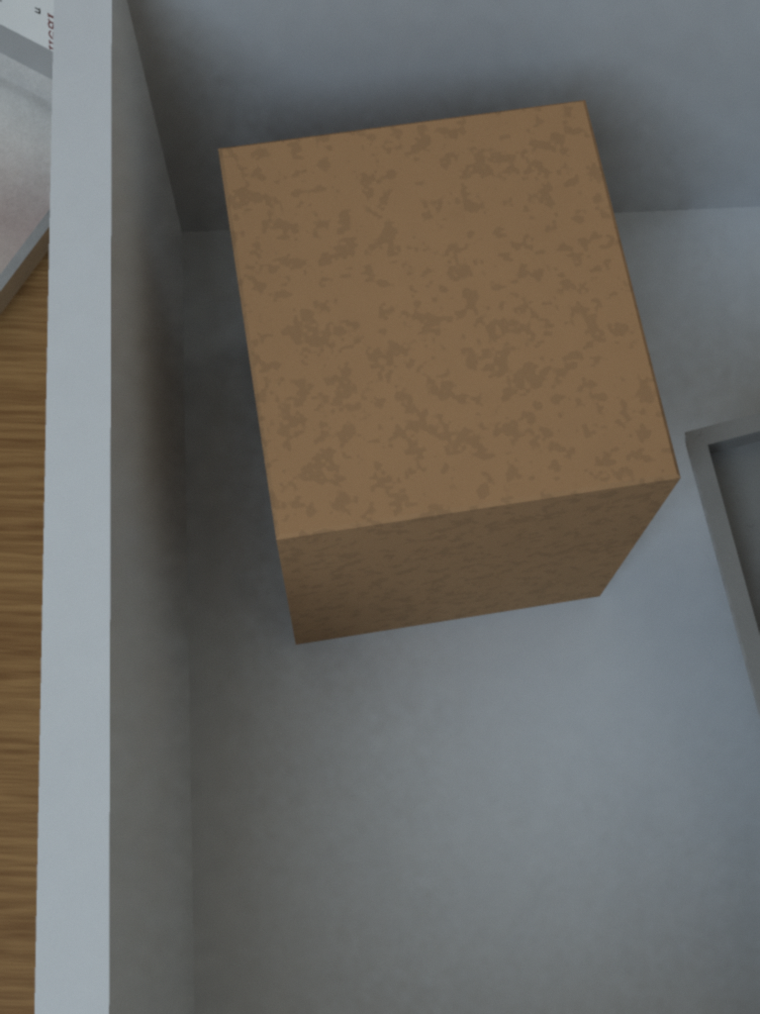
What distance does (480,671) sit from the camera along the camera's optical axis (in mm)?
344

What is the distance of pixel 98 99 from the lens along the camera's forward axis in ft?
0.85

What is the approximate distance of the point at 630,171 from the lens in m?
0.37

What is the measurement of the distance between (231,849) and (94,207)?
0.528 ft

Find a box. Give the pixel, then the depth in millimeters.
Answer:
(444,367), 269 millimeters

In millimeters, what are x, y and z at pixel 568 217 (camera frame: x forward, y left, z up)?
(281, -40, 61)

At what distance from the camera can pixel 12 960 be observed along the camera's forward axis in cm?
32.2

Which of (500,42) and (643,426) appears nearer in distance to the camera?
(643,426)

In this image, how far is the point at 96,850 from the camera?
0.21 m

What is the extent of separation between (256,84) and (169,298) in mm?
58

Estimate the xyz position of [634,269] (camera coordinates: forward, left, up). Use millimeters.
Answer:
(382, -73, 68)

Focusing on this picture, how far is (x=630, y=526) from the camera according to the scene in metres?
0.29

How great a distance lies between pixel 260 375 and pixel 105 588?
6.1 centimetres

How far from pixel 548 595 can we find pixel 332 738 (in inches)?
2.58

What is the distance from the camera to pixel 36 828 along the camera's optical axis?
332mm

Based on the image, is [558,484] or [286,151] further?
[286,151]

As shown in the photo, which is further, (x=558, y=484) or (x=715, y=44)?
(x=715, y=44)

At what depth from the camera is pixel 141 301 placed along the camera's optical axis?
0.942 feet
